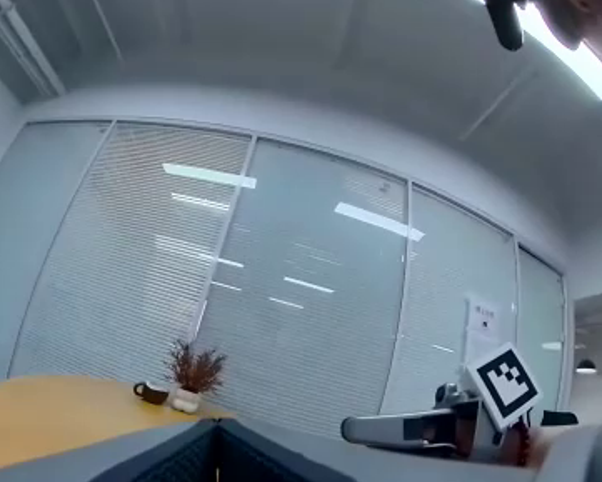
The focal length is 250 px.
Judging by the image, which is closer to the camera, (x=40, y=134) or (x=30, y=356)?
(x=30, y=356)

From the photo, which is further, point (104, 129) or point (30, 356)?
point (104, 129)

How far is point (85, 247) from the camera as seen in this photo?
1157 millimetres

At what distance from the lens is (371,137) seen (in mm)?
2025

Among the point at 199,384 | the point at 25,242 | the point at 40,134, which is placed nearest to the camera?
the point at 199,384

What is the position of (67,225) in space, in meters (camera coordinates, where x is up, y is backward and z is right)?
(0.178, -1.178, -1.451)

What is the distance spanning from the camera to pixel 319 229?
1557 mm

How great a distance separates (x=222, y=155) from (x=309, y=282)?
3.301 feet

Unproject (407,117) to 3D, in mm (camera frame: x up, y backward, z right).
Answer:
(1098, -2275, 977)

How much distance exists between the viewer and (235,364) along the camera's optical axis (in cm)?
111.9

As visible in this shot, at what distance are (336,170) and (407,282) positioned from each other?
84.6 centimetres

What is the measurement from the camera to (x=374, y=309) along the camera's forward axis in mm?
1435

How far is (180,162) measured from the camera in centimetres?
155.1

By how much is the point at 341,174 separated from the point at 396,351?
3.785 ft

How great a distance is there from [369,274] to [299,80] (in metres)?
1.756

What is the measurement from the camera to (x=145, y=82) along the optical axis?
1866 millimetres

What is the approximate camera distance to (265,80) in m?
2.093

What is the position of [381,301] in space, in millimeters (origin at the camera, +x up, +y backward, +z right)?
(-328, -1466, 470)

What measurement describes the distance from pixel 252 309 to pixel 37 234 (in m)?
1.546

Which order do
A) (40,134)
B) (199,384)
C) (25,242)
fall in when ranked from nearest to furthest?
(199,384), (25,242), (40,134)

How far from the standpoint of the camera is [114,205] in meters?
1.314

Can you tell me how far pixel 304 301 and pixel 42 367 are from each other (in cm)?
158.5
